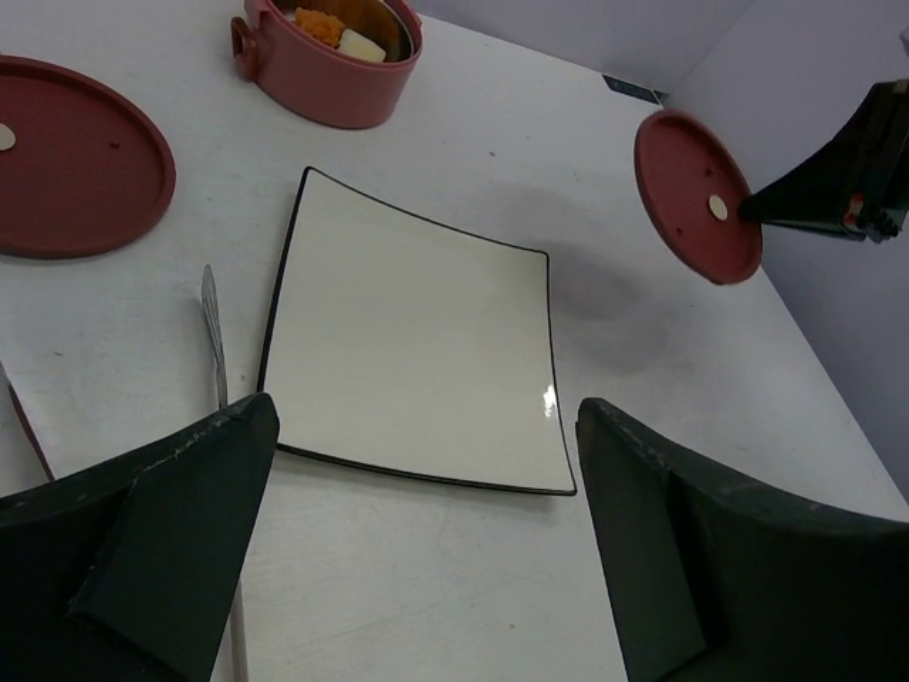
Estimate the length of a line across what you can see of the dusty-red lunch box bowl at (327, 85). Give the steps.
Actual size ≈ 14.4 cm
Opposite edges: (237, 64), (415, 64)
Apparent size = 415 - 237 = 178 px
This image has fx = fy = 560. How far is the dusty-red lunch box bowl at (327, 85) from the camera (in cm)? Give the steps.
Distance = focal length × actual size / apparent size = 560 × 14.4 / 178 = 45.3 cm
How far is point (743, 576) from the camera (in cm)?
6.6
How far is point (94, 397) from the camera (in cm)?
29.2
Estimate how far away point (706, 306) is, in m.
0.611
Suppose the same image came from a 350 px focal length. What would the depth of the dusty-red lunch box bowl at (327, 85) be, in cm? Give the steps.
Distance = focal length × actual size / apparent size = 350 × 14.4 / 178 = 28.3 cm
